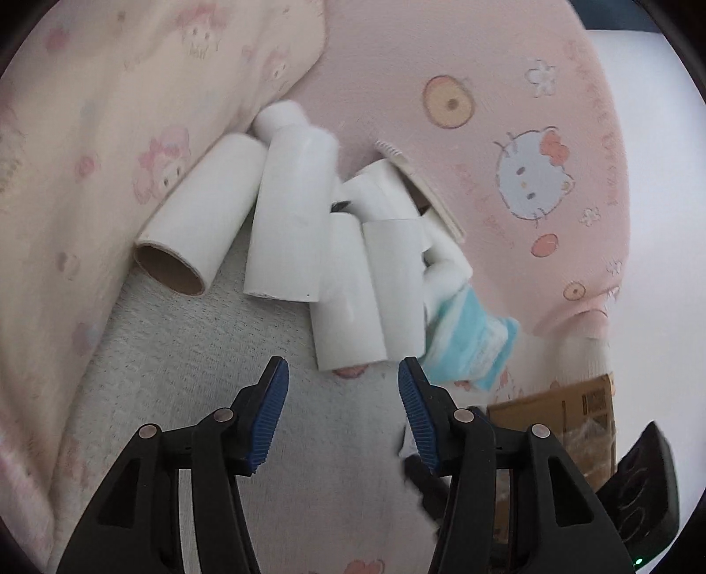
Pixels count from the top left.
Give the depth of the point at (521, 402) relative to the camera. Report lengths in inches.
I'd estimate 11.8 inches.
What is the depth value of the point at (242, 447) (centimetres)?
It's roughly 6.6 centimetres from the lens.
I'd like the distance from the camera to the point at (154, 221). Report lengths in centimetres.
It's 9.4 centimetres away.
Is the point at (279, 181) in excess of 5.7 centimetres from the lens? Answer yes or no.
Yes
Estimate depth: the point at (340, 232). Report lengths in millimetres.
171 millimetres or so.
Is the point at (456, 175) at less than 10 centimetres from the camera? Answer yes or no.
No
